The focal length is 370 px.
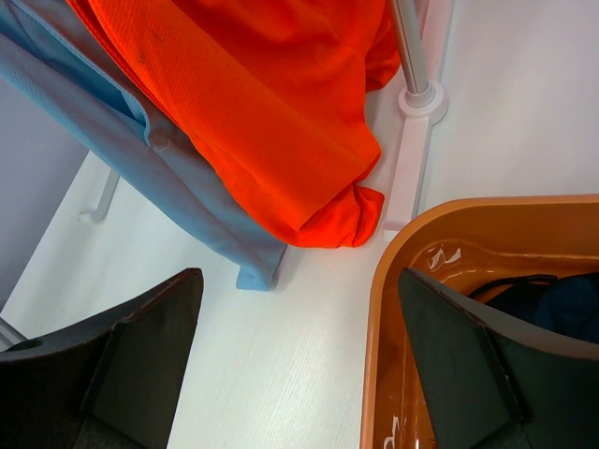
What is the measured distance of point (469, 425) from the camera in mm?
89

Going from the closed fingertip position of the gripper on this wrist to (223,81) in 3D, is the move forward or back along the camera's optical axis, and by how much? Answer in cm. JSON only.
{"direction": "forward", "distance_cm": 7.9}

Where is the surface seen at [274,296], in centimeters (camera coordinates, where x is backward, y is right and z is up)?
(-46.2, -3.6, -8.5)

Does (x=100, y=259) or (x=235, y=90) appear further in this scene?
(x=100, y=259)

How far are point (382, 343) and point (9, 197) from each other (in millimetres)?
705

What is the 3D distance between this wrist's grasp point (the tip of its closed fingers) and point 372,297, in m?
0.116

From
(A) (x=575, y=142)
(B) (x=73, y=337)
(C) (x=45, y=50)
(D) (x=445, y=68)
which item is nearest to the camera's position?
(B) (x=73, y=337)

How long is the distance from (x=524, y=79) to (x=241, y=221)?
0.373 metres

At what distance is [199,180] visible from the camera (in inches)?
12.84

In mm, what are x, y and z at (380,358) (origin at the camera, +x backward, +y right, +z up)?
(-243, 51, -87)

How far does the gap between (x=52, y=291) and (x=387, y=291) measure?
0.603 meters

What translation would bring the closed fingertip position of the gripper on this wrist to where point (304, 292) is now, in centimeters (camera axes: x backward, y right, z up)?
(-29.9, 0.3, -5.8)

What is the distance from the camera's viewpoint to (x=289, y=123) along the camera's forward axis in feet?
0.945

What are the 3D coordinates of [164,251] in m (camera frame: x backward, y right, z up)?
(-0.551, -0.210, -0.034)

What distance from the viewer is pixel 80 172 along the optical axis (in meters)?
0.690

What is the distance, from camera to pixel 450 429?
0.101 m

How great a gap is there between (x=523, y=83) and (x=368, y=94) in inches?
7.39

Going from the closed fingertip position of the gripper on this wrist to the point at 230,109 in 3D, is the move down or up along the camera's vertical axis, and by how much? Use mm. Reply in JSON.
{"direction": "up", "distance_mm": 97}

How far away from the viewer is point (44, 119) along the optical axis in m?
0.647

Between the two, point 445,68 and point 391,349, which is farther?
point 445,68

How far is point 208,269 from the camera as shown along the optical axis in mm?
511

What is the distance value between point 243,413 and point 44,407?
16.30 inches

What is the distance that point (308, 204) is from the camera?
0.358 m

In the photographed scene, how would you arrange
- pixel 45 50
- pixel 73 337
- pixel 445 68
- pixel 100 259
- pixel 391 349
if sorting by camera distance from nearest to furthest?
pixel 73 337 < pixel 45 50 < pixel 391 349 < pixel 445 68 < pixel 100 259

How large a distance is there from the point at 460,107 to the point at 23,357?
490mm

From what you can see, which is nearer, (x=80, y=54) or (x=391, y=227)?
(x=80, y=54)

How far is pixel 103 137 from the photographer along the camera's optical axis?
25.1cm
